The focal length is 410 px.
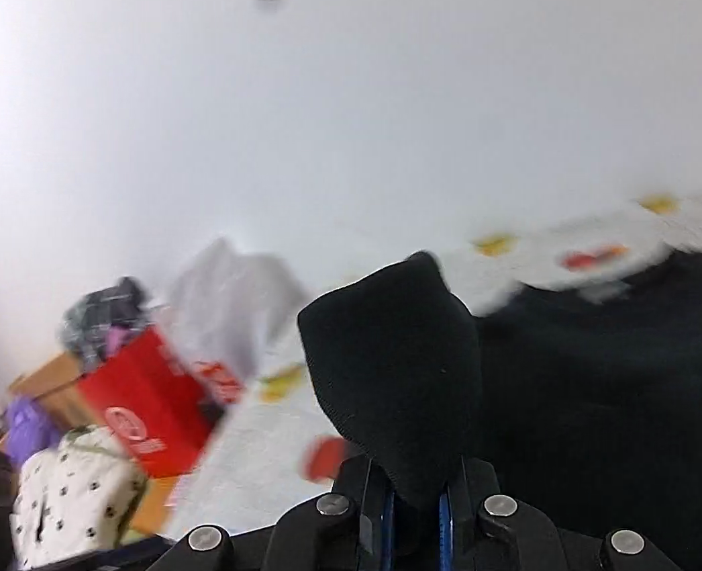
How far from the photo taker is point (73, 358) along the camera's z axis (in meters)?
0.667

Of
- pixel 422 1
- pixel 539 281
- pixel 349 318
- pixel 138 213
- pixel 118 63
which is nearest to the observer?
pixel 349 318

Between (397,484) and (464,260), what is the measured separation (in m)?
0.482

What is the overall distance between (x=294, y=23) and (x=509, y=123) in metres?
0.342

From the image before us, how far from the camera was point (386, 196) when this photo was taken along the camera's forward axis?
1.968 feet

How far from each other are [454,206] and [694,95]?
0.393m

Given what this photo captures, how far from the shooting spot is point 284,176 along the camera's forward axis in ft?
2.093

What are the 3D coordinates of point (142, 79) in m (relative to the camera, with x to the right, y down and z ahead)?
(-0.402, -0.384, 0.639)

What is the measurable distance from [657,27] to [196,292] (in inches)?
30.71

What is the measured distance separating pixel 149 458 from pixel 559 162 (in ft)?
2.924

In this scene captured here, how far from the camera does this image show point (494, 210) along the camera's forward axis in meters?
0.554

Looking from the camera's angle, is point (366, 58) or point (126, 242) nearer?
point (366, 58)

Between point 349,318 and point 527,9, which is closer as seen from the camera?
point 349,318

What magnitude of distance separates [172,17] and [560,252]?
72.4cm

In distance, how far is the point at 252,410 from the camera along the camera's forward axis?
43.9 centimetres

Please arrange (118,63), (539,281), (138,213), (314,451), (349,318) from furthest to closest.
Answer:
(138,213), (118,63), (539,281), (314,451), (349,318)

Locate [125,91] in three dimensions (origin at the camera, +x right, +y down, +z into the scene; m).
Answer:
(-0.450, -0.377, 0.661)

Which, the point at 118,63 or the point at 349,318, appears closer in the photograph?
the point at 349,318

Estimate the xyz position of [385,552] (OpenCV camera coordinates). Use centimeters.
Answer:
(0.5, 4.9, 6.6)

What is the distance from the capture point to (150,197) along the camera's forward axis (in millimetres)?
748

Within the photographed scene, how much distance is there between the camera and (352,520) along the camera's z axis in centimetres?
7.1

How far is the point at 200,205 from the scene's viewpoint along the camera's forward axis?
2.351 feet

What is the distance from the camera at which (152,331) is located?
27.59 inches
